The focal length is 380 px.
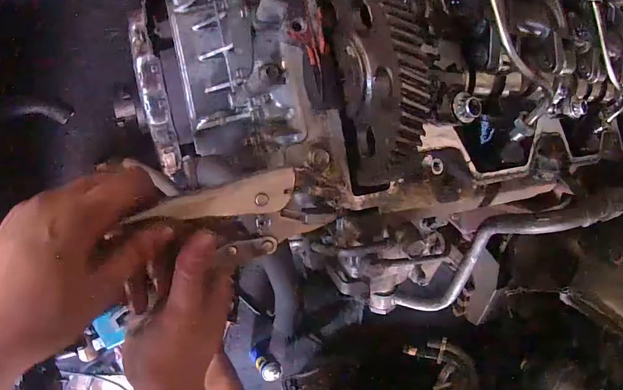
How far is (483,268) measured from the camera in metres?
0.638

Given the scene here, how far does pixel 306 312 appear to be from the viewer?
120.3 cm

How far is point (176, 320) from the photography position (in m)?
0.210

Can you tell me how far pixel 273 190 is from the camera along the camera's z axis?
9.37 inches

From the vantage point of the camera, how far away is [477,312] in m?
0.672

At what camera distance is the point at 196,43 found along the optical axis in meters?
0.501

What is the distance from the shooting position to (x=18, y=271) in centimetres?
14.3

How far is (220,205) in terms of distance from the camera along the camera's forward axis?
226mm

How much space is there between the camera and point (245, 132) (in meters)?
0.539
